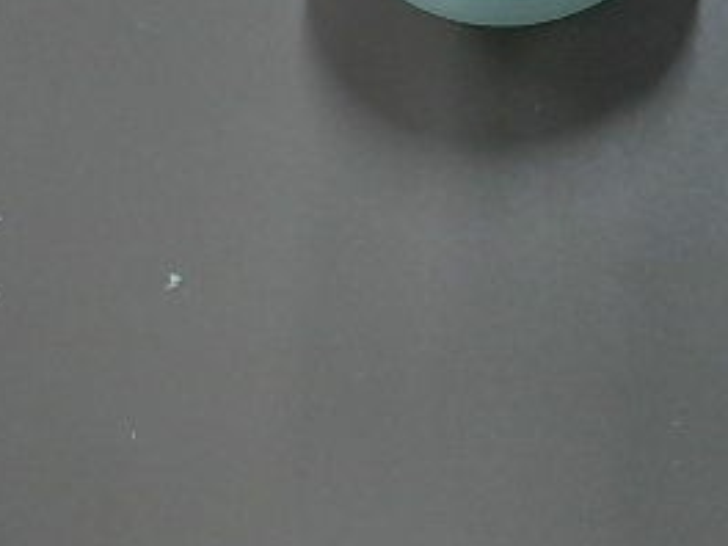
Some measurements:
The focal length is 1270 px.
the surface at [100, 472] depth - 41.2 centimeters
the surface at [164, 420] camera range - 41.3 centimeters
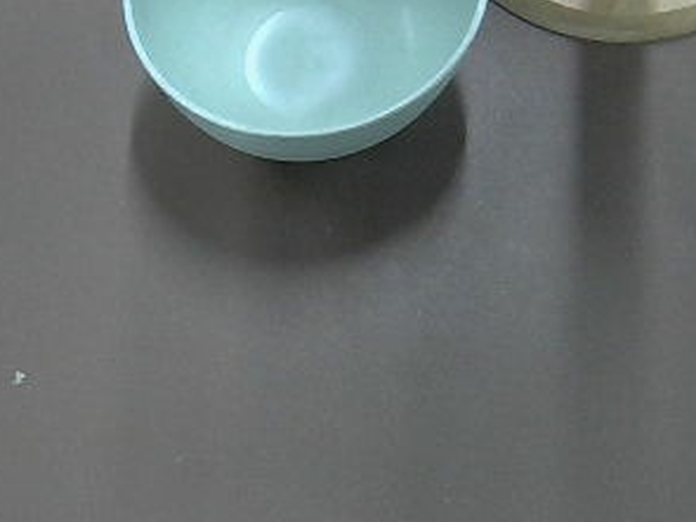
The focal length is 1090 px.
the surface at [543, 348] depth - 41.1 centimeters
the surface at [57, 22] camera range - 47.6 centimeters
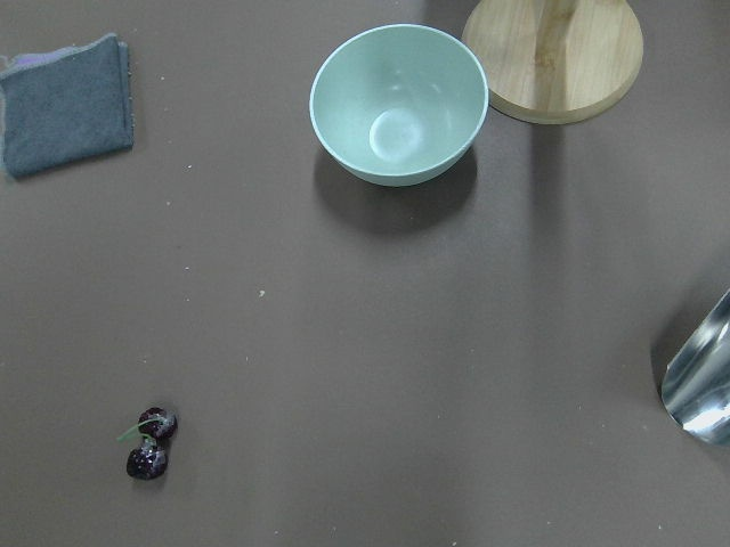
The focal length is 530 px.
the surface at [495, 122] depth - 44.2 centimeters
the surface at [448, 123] camera range - 42.9 centimeters
